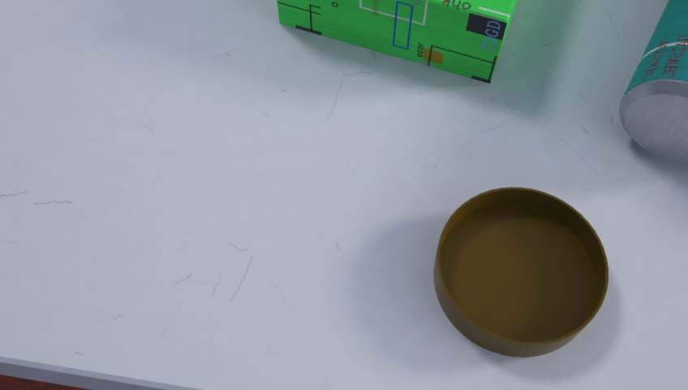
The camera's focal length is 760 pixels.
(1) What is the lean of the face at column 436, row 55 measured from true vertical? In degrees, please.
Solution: 0°
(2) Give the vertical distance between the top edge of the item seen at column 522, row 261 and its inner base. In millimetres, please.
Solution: 14 mm
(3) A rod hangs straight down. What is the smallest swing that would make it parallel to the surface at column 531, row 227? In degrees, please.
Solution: 90°
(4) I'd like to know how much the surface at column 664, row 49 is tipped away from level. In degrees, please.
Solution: 48°
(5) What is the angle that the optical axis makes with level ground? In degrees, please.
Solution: 62°
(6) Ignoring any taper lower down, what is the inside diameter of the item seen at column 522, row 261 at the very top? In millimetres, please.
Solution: 69 mm
